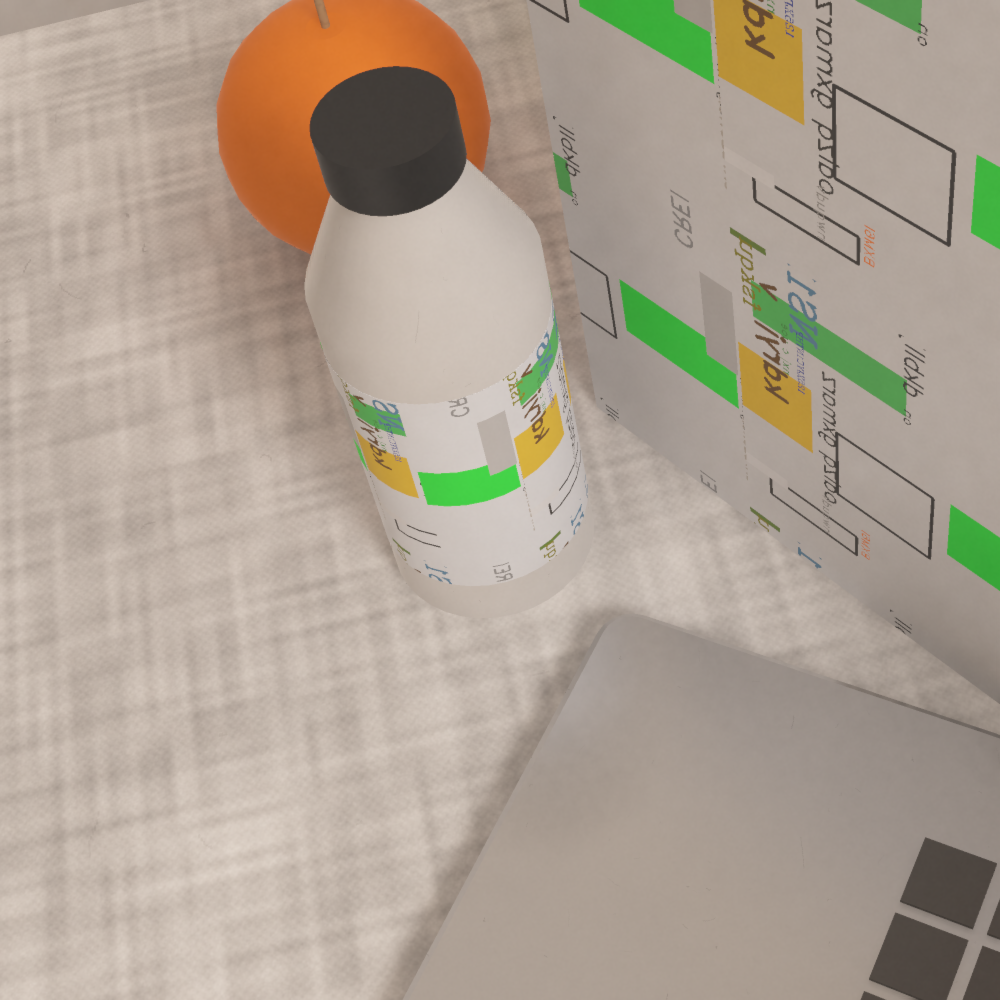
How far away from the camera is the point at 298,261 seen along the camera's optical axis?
1.829ft

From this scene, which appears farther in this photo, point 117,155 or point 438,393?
point 117,155

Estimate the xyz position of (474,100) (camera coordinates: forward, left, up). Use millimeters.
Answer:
(518, 7, 112)

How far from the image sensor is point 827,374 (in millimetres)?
398

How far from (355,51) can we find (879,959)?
0.272m

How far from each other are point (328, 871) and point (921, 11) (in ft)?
0.790

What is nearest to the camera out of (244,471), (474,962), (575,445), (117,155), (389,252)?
(389,252)

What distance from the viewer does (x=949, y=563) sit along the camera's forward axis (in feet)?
1.345

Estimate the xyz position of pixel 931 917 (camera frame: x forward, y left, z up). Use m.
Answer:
(0.395, -0.092, -0.089)

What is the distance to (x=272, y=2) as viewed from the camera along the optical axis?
63.3 cm

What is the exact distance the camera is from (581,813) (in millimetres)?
422

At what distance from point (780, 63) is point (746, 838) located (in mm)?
171

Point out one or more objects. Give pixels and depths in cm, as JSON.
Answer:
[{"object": "bottle", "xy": [445, 351], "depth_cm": 39.0}]

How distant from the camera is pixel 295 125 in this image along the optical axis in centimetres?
50.0

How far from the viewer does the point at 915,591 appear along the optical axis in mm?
431

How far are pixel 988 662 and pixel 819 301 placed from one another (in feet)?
0.331

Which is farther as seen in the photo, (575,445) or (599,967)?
(575,445)

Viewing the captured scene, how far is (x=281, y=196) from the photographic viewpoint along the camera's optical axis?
1.675 ft
